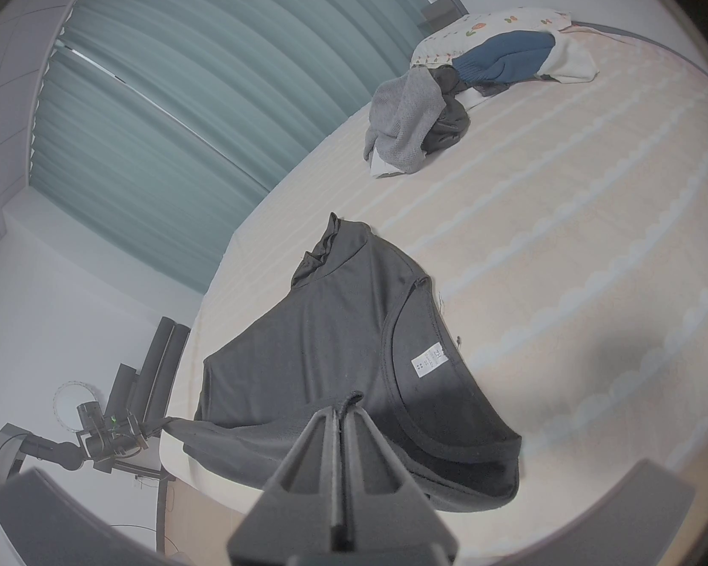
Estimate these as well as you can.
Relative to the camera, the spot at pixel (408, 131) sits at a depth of 0.31 m.
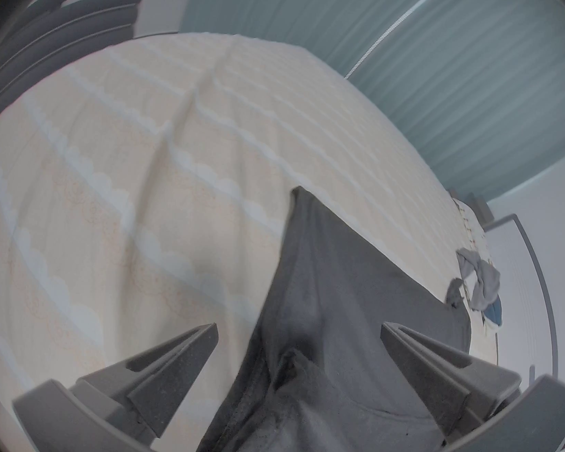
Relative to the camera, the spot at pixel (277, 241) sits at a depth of 0.16 m.
